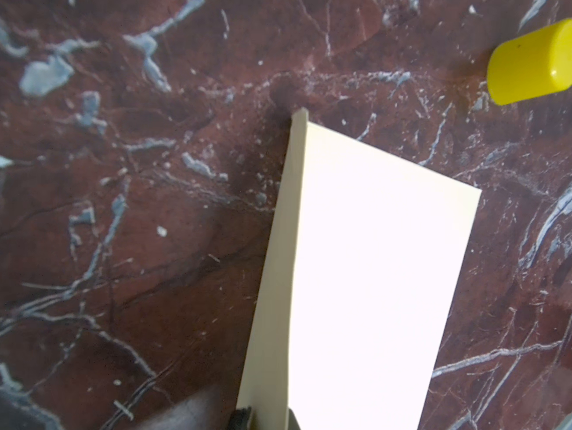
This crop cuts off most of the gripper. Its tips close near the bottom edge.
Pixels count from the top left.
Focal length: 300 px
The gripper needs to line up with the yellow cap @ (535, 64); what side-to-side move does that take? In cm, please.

11.6 right

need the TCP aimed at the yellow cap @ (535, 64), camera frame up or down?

up

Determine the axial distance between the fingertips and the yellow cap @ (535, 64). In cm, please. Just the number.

8.2

